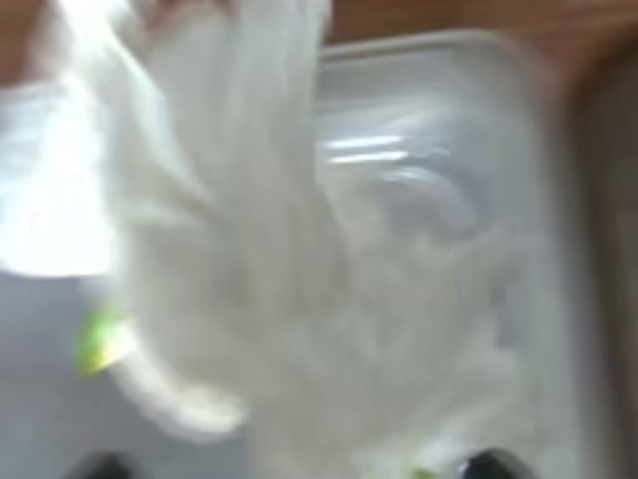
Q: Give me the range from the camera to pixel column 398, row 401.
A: I'd say 27.9cm.
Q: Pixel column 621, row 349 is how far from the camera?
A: 27.2cm.
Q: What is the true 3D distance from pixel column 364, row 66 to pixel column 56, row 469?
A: Best guess: 18.1cm.
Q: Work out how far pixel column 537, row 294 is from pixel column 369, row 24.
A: Roughly 10.8cm in a straight line.
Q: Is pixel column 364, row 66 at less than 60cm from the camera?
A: yes
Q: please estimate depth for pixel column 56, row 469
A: Depth: 30.7cm.
